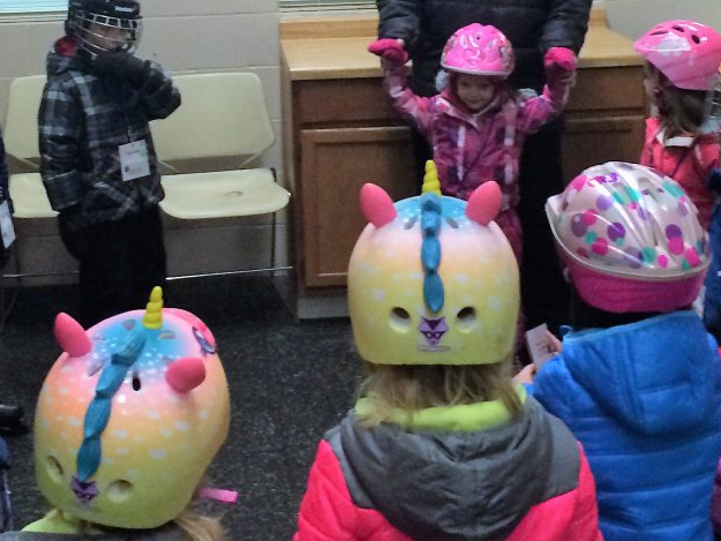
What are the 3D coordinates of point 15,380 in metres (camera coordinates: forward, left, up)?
(4.74, 1.13, -0.36)

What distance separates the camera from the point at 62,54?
4.07 meters

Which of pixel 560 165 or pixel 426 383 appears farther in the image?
pixel 560 165

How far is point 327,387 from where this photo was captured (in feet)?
15.1

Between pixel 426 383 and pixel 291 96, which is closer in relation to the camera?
pixel 426 383

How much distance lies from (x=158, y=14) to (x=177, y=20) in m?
0.07

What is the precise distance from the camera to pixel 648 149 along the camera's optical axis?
142 inches

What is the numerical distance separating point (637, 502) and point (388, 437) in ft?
1.44

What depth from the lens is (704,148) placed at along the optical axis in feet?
11.5

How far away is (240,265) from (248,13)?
1018 mm

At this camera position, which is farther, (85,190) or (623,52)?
(623,52)

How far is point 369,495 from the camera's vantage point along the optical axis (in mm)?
1848

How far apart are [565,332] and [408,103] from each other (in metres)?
2.44

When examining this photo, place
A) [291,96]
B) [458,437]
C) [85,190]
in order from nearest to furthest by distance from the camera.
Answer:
[458,437], [85,190], [291,96]

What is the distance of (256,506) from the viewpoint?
3.75 metres

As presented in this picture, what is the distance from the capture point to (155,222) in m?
4.38

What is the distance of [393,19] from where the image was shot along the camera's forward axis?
4.75 meters

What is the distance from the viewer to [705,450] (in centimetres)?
208

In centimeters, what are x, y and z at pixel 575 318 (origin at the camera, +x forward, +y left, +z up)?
(217, -32, -7)

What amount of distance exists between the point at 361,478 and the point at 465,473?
0.14 m

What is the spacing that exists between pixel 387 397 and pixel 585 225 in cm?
40

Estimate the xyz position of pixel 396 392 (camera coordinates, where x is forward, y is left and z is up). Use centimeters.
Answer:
(187, -5, -16)

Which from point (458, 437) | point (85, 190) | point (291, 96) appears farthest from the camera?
point (291, 96)
